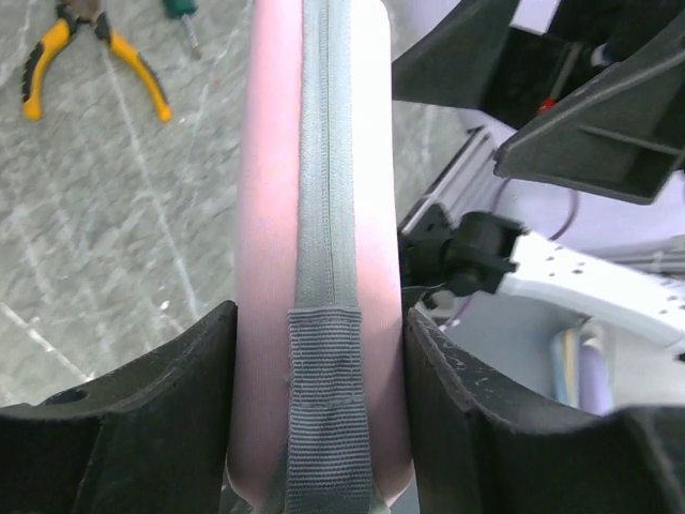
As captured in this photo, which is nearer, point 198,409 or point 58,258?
point 198,409

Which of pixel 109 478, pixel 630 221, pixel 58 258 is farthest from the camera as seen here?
pixel 630 221

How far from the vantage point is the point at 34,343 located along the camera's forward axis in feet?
1.14

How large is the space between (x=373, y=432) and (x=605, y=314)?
1.457 ft

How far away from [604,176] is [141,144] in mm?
364

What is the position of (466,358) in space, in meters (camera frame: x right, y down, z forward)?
(0.027, 0.022, 0.100)

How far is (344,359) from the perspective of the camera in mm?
115

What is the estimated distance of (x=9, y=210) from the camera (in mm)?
343

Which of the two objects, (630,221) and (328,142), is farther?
(630,221)

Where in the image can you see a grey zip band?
(325, 214)

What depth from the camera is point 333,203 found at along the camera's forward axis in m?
0.13

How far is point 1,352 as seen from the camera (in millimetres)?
333

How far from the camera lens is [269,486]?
0.12 m

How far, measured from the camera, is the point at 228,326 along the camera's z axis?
12.5 centimetres

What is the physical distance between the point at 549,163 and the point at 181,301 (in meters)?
0.34

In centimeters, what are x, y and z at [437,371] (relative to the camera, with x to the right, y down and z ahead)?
(1.9, 2.3, 9.5)

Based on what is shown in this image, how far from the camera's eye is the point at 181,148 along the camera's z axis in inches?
16.96

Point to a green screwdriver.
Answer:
(181, 13)

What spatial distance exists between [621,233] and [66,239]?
30.52 inches
